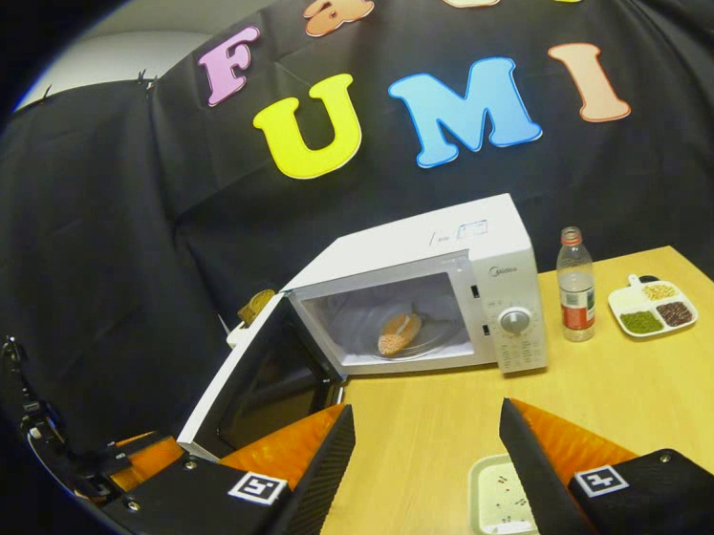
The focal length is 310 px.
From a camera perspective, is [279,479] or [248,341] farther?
[248,341]

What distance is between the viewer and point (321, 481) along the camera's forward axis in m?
0.086

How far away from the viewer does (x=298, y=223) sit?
919 millimetres

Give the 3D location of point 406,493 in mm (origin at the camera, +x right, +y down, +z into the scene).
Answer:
(46, 343, 301)

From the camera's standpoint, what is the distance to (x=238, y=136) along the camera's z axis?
870mm

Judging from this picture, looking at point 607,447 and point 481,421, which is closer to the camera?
point 607,447

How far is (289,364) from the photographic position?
1.506 feet

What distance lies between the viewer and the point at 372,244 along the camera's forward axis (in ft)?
1.967

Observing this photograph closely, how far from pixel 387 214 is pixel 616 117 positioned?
71.0 centimetres

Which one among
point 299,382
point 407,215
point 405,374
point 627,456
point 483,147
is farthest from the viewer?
point 407,215

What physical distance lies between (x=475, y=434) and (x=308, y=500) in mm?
381

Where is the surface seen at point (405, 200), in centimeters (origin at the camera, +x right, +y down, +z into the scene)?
(12.7, -20.8, 80.2)

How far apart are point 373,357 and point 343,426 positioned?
0.458 m

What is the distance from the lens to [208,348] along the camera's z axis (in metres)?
0.976

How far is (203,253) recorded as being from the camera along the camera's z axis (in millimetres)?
1013

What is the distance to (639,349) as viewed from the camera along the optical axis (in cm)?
30.9

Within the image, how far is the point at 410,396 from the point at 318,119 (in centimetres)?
83.0

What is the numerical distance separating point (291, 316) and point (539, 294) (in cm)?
39.5

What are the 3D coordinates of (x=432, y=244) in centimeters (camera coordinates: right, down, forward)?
(11.6, -4.2, 46.3)

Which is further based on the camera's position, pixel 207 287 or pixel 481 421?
pixel 207 287

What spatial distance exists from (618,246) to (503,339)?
0.547 metres

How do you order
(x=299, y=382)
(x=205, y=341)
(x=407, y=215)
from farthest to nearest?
(x=205, y=341) → (x=407, y=215) → (x=299, y=382)

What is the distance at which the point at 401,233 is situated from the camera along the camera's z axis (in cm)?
58.8
